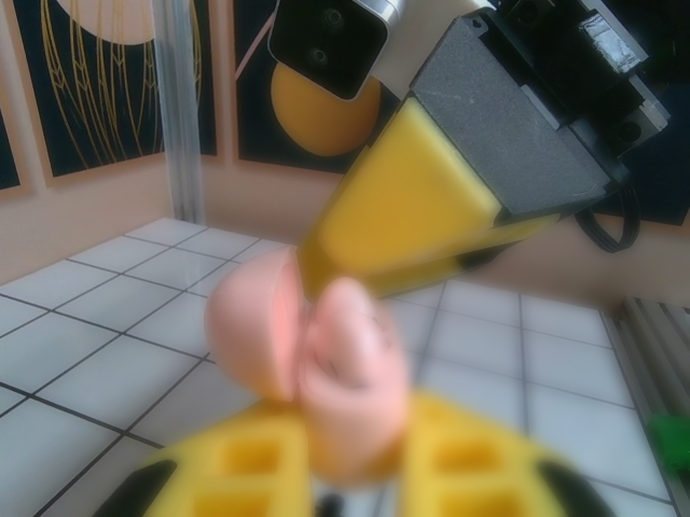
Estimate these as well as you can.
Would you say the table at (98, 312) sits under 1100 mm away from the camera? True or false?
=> true
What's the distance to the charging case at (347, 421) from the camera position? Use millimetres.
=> 70 mm
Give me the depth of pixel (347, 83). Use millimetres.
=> 174 mm
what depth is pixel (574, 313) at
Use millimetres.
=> 545 mm
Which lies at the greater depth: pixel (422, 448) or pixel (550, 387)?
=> pixel (550, 387)
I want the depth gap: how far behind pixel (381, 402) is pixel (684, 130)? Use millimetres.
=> 440 mm
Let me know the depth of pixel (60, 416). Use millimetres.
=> 339 mm
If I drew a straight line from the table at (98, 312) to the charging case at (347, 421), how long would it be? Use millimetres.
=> 490 mm
